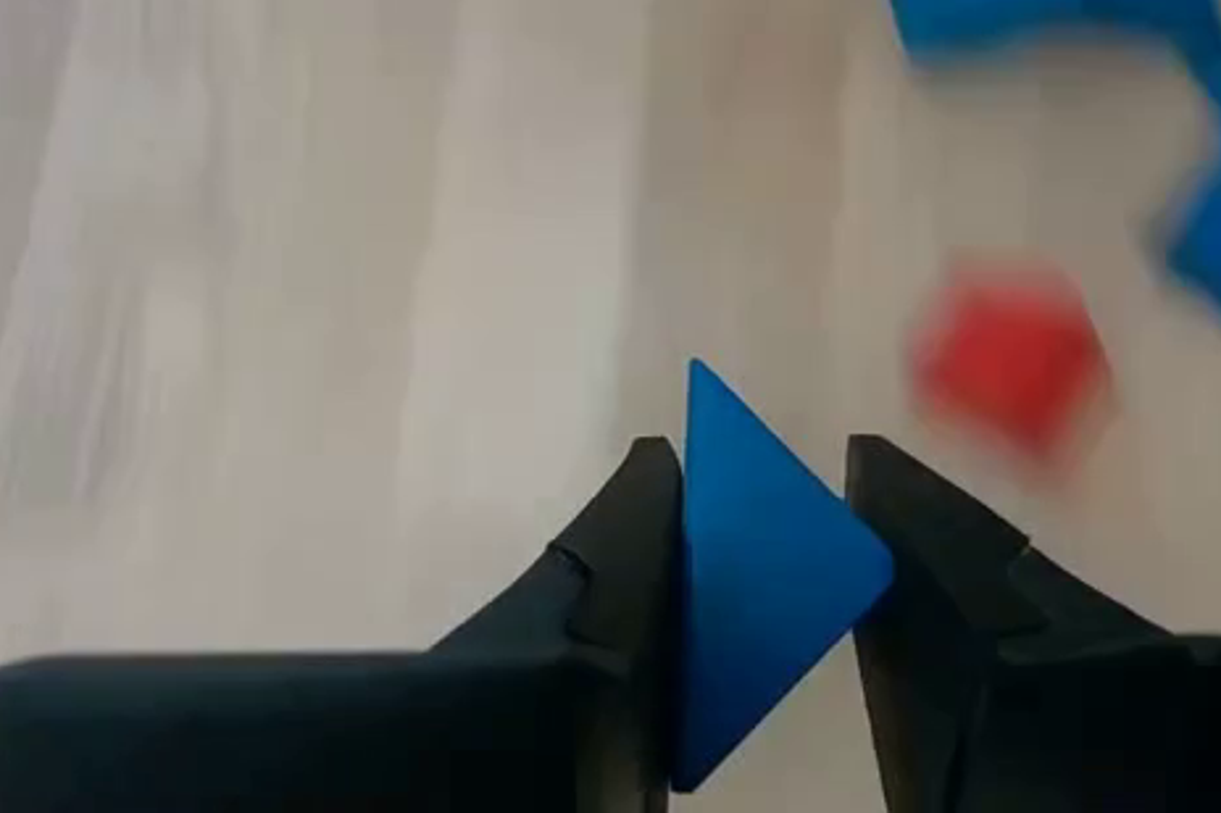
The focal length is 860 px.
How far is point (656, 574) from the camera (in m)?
0.071
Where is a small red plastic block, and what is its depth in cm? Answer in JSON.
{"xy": [1009, 364], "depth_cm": 19.1}
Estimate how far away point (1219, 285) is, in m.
0.196
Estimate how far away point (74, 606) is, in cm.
18.4
